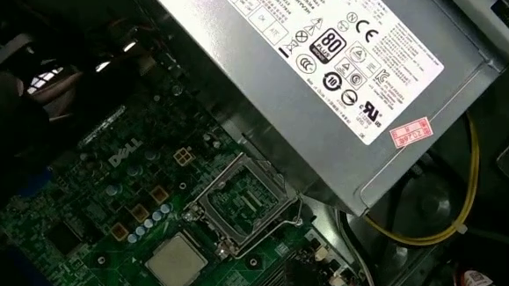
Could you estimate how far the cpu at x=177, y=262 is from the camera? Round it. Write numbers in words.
Twenty-four centimetres
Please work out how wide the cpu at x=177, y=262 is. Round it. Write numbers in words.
Three centimetres
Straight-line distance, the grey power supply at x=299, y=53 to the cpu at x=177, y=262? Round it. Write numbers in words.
Eighteen centimetres
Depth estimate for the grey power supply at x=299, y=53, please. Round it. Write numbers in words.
Twelve centimetres
